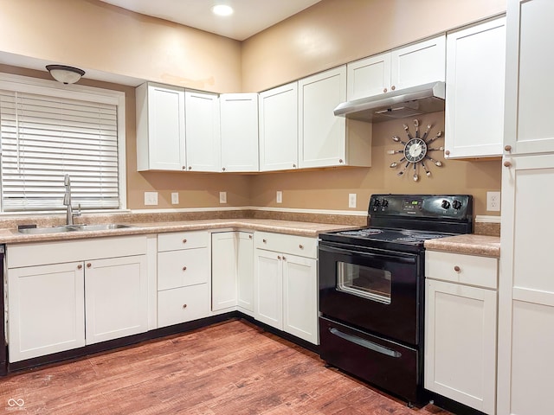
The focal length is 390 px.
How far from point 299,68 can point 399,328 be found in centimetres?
222

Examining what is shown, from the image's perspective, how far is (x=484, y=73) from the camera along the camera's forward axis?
2076mm

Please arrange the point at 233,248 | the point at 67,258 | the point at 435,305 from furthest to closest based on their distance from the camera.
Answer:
the point at 233,248
the point at 67,258
the point at 435,305

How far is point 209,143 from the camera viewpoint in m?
3.61

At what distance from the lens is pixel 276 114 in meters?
3.44

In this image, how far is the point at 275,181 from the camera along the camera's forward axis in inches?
154

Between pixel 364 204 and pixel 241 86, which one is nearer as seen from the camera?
pixel 364 204

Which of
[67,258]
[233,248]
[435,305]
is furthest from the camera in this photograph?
[233,248]

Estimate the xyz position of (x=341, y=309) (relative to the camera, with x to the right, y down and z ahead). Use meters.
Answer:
(0.40, 0.64, 2.42)

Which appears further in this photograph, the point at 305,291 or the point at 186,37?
the point at 186,37

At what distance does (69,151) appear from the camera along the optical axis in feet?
10.4

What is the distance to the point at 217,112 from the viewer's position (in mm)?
3656

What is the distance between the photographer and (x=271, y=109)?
11.5 feet

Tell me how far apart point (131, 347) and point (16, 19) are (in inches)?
95.9

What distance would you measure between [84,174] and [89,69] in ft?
2.79

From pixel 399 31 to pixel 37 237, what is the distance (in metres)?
2.66

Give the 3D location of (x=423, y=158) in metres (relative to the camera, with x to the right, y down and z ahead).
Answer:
(0.99, -0.33, 2.59)

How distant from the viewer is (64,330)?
8.48 ft

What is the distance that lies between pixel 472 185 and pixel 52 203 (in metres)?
3.08

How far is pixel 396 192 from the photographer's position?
2.78 meters

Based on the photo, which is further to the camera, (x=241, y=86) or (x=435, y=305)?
(x=241, y=86)

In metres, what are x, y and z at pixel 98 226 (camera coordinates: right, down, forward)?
(-1.48, 0.15, 3.20)

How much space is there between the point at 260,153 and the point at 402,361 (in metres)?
2.20
